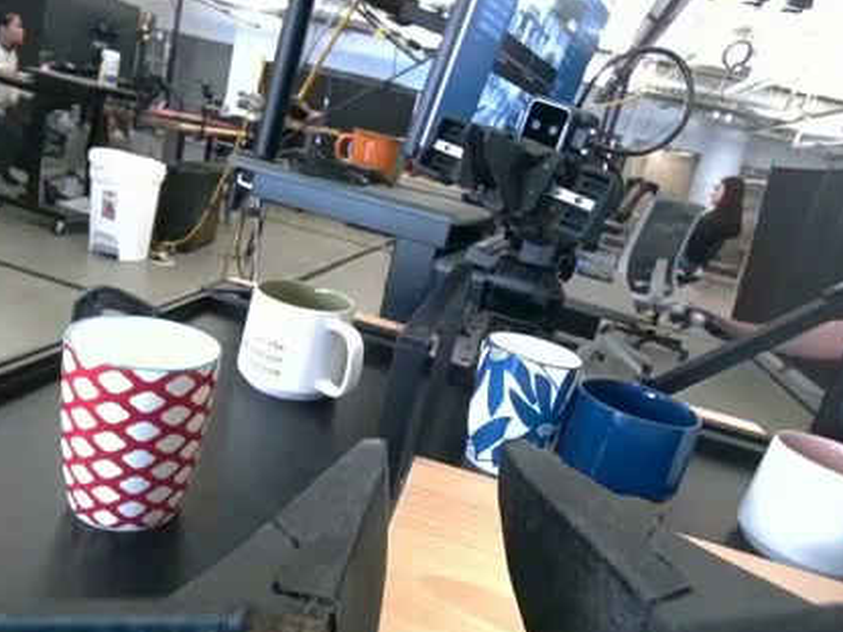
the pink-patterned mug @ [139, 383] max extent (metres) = 0.127
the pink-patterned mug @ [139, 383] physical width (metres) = 0.077
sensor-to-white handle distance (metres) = 0.607
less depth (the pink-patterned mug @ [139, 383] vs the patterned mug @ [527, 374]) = pink-patterned mug
